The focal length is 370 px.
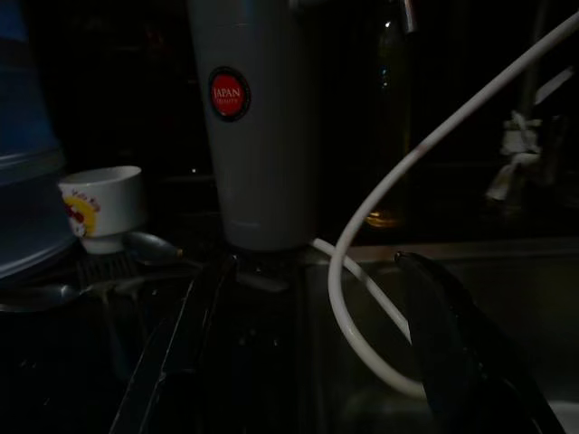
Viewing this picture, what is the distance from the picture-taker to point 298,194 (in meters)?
0.365

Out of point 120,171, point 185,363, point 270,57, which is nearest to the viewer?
point 185,363

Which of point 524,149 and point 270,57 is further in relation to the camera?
point 524,149

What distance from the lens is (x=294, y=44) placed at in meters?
0.312

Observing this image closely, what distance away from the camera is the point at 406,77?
369mm

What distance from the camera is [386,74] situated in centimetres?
37.0

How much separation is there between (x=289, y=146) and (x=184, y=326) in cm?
28.3

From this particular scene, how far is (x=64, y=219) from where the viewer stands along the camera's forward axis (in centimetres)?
40.0

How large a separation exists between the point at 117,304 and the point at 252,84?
0.217 metres

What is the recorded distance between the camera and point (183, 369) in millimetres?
64

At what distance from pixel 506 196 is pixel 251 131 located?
0.301 metres

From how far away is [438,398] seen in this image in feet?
0.259

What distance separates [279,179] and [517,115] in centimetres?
27.8

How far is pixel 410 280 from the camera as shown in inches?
4.01

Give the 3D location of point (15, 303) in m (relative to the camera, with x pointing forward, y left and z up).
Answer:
(0.295, 0.222, -0.076)

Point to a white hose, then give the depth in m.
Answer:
[362,270], 0.380 m

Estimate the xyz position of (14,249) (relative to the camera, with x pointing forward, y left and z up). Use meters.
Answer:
(0.347, 0.263, -0.038)

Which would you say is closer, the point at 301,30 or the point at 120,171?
the point at 301,30
